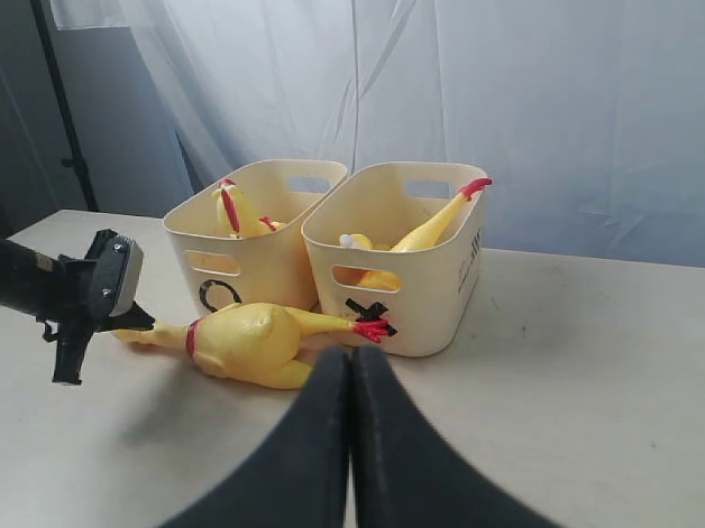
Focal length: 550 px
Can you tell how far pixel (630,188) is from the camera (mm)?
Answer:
812 mm
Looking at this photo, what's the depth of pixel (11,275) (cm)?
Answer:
47.8 cm
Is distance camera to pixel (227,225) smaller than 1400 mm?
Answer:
yes
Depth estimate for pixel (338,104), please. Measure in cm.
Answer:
98.8 cm
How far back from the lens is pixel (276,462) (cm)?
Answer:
7.6 cm
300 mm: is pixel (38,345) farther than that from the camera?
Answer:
yes
